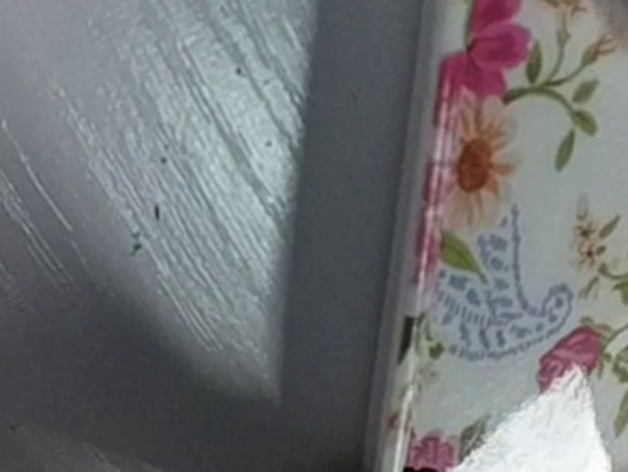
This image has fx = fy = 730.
- what is distance of the surface at (352, 121) to the camera
- Looks like 8.3cm.
- Distance of the surface at (71, 361) from the lens?
- About 8.0cm from the camera.
- Could you check which is nearer to the camera, the surface at (84, 288) or the surface at (592, 187)?
- The surface at (84, 288) is closest.
- Find the distance between the surface at (354, 149) and the camera.
- About 8.5cm.
- the depth at the surface at (16, 177)?
- Roughly 7.1cm from the viewpoint.
